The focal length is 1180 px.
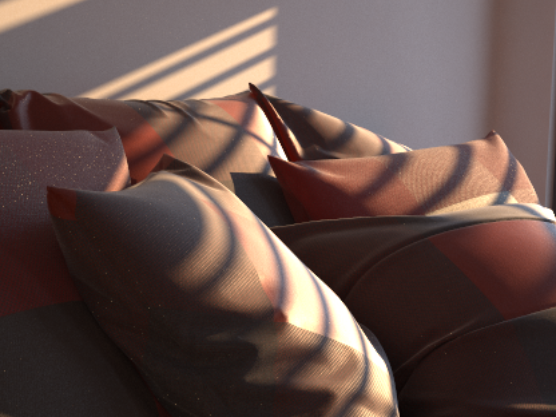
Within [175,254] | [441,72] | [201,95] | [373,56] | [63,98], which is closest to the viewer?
[175,254]

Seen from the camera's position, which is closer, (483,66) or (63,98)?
(63,98)

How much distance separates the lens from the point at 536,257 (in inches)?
75.9

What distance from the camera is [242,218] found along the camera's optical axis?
176 centimetres

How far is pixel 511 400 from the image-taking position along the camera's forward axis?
172 cm

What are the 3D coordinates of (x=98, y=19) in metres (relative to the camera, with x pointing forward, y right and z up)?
(2.39, -0.35, 0.37)

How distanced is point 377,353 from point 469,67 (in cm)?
193

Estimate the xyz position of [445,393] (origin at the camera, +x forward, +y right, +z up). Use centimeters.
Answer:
(173, 25, -27)

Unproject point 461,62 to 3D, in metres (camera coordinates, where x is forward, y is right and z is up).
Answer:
(3.48, 0.54, 0.43)

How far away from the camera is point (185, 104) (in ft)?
7.39

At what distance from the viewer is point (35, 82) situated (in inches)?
89.8

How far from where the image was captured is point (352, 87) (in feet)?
10.1

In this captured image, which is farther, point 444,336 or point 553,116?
point 553,116

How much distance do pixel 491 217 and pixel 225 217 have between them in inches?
22.5

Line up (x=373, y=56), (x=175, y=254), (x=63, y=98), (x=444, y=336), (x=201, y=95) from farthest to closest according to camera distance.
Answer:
(x=373, y=56) > (x=201, y=95) > (x=63, y=98) > (x=444, y=336) > (x=175, y=254)

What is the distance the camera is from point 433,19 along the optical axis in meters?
3.34

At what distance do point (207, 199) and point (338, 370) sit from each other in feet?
1.12

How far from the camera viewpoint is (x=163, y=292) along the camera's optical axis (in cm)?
146

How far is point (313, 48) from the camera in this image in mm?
2925

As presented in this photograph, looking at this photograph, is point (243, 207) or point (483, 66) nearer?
point (243, 207)

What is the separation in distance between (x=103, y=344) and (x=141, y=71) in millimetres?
1096

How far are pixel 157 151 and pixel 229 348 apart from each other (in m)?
0.66

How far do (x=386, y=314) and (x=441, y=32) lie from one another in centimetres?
167
